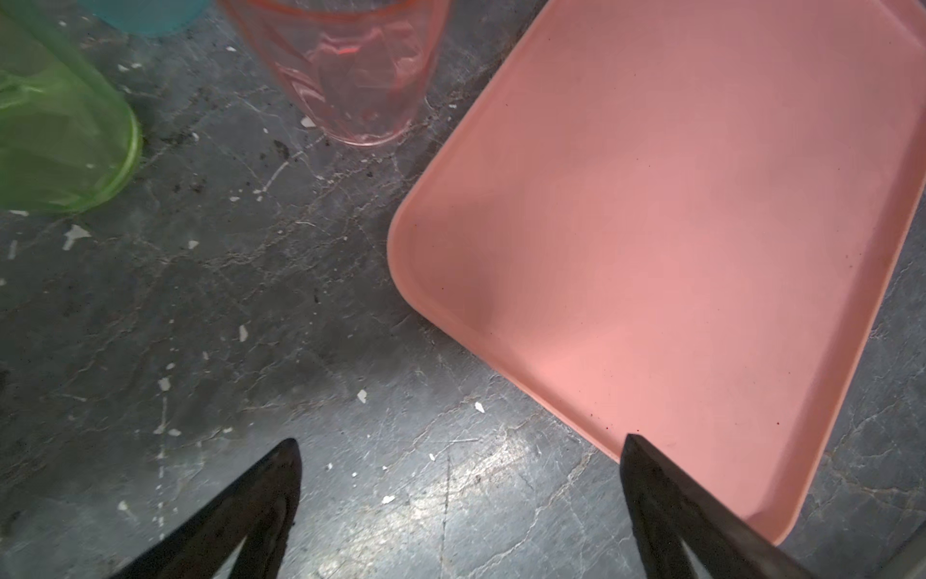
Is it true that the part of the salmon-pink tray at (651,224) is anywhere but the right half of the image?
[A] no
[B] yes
A
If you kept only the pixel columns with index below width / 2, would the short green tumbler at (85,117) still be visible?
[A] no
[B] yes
B
